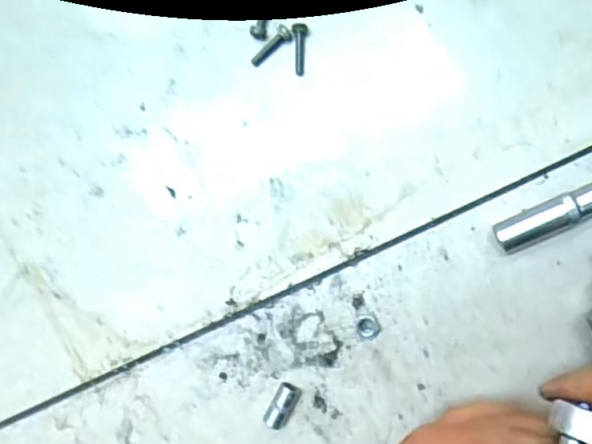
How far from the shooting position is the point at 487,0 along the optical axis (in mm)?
347

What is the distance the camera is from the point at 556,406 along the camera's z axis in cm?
28.2

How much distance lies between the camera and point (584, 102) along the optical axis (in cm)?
34.2

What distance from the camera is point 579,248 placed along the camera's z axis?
0.34 m

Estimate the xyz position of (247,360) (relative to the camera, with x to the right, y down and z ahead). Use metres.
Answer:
(-0.029, 0.082, 0.372)

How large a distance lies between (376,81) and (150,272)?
0.18 metres

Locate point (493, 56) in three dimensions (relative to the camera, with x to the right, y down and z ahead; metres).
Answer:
(0.112, -0.094, 0.349)

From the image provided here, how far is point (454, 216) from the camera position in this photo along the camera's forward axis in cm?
35.6

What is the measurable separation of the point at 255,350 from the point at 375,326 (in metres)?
0.07

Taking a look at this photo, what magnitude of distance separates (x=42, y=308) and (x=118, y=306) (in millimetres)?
47

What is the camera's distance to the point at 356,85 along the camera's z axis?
14.23 inches

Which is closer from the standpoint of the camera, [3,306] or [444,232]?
[444,232]

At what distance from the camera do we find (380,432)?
36.1 centimetres

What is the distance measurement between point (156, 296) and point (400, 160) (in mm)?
167

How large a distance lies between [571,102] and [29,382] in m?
0.36

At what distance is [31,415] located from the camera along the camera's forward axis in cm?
39.2

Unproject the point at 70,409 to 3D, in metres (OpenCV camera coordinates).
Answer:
(-0.139, 0.116, 0.388)

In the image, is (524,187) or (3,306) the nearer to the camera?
(524,187)

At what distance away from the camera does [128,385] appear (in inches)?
15.08

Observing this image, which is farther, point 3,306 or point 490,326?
point 3,306

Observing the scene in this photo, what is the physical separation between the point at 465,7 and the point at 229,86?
14.3 cm
